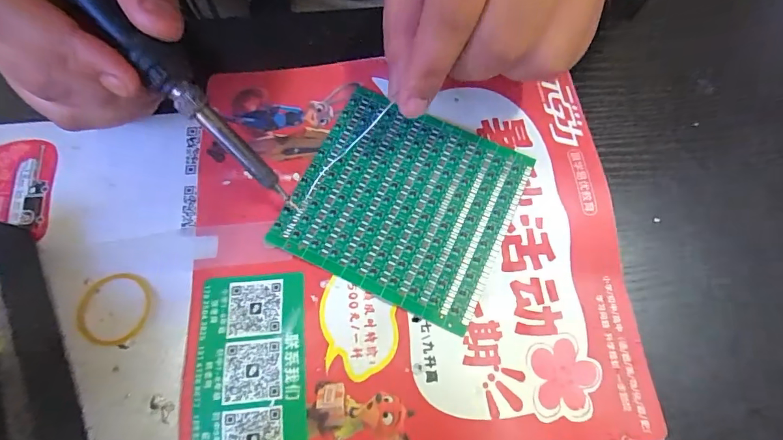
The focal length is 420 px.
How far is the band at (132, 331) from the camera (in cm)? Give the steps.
Edge pixels: (76, 308), (152, 308)
Physical span ≈ 3.3 cm
Apparent span = 152 − 76 = 76 px
Depth = focal length × physical span ÷ apparent span = 420 × 3.3 ÷ 76 = 18.2 cm
